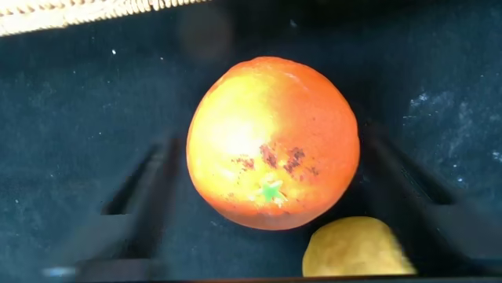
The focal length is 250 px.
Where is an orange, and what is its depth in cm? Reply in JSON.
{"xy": [273, 141], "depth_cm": 7.7}
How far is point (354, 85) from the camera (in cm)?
13.8
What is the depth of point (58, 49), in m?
0.129
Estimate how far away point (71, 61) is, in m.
0.132
